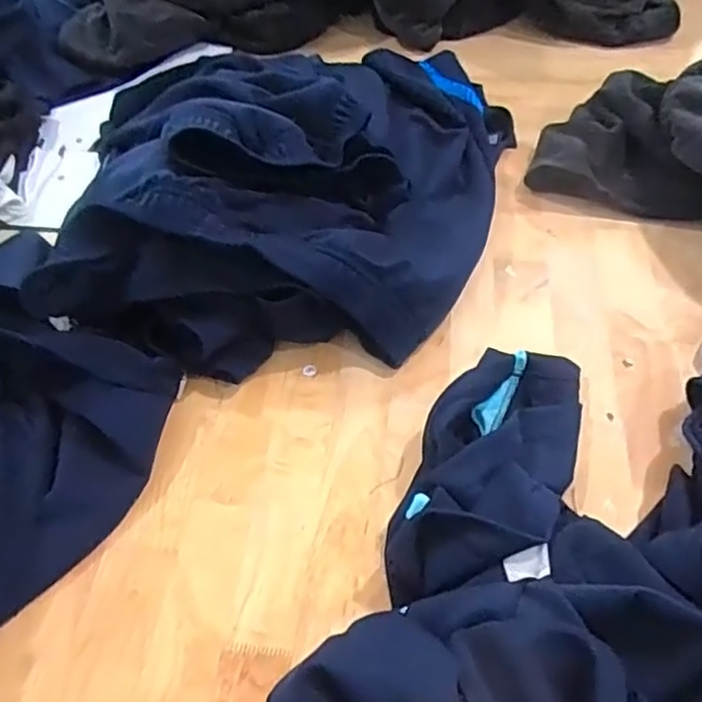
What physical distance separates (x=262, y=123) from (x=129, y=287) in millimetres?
183

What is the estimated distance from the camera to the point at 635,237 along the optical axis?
67.4 cm

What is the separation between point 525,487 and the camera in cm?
45.0

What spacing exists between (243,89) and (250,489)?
389 mm

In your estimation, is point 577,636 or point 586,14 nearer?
point 577,636

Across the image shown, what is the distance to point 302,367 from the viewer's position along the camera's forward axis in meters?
0.592

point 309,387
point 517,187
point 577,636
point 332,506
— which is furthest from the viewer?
point 517,187

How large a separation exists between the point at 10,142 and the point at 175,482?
1.787 ft

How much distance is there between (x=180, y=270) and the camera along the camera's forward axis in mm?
563

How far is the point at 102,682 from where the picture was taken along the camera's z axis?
16.92 inches

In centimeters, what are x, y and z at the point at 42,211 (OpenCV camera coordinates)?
(-37.6, -17.0, 79.1)

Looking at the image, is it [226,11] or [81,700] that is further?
[226,11]

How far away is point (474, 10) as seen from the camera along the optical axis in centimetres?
97.0

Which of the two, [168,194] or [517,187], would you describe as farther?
[517,187]

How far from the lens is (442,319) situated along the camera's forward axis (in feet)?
2.028

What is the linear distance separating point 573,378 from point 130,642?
1.302 feet

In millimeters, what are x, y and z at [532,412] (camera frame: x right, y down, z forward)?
(148, 50, 529)

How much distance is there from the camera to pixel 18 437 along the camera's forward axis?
496 mm

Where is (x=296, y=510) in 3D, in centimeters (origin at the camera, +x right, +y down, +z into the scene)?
(-4.2, 12.3, 50.3)

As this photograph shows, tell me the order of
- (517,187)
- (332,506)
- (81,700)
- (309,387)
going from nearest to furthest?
(81,700) < (332,506) < (309,387) < (517,187)

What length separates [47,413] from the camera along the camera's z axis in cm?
51.7

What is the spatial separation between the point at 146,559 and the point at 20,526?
3.56 inches

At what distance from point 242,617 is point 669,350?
0.426 meters
